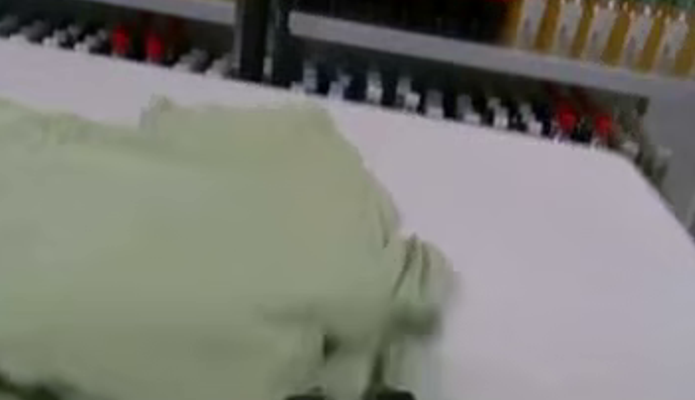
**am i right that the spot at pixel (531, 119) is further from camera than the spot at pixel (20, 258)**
Yes.

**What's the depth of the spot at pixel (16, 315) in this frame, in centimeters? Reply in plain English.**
I'd say 29.8 centimeters.

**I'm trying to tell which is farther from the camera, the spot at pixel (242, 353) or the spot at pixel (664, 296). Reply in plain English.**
The spot at pixel (664, 296) is more distant.

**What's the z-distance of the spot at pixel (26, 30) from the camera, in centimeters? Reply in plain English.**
About 145.9 centimeters from the camera.

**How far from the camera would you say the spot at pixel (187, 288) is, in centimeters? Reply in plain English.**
Estimated at 33.3 centimeters.

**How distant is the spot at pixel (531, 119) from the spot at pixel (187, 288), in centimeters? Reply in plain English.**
My estimate is 125.7 centimeters.

